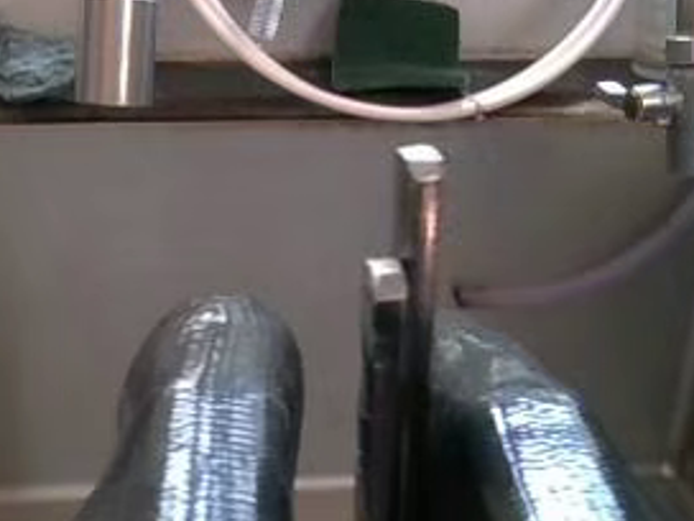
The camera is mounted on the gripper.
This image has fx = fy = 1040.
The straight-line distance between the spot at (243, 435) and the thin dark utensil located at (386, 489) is 17 mm.
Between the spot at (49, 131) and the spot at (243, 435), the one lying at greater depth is the spot at (49, 131).
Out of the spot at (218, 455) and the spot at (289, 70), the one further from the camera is the spot at (289, 70).
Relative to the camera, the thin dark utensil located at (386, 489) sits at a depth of 83 mm.
